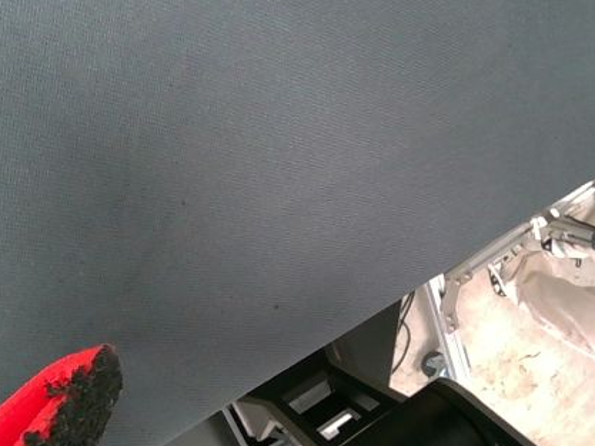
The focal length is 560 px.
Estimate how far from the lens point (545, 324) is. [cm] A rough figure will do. 126 cm
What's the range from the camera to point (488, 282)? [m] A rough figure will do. 1.49 m
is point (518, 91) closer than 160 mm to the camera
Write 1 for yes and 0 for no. 0
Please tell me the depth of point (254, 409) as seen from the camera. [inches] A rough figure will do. 31 in
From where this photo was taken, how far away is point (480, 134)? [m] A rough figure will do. 0.23 m
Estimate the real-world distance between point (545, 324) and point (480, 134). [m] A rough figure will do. 1.19 m
